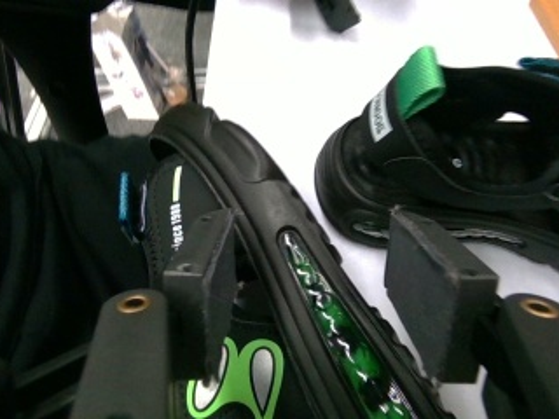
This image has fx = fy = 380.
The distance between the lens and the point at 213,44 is 28 cm.
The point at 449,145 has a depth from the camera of 18 cm.
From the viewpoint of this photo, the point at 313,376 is 10 cm away.
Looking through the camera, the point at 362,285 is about 19 cm away.
